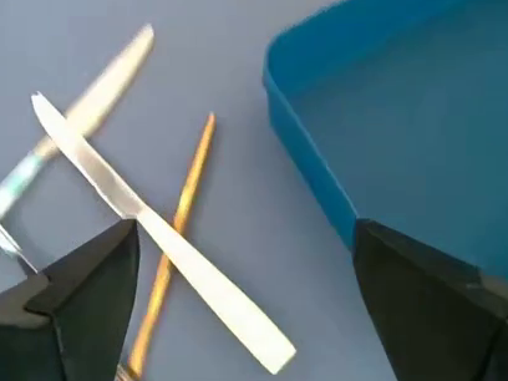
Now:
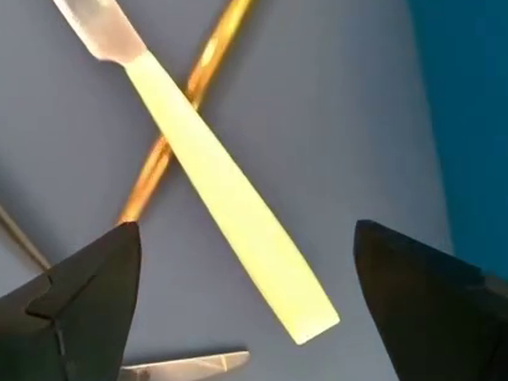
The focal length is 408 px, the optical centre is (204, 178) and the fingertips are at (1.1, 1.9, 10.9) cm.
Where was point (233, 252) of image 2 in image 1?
[220, 320]
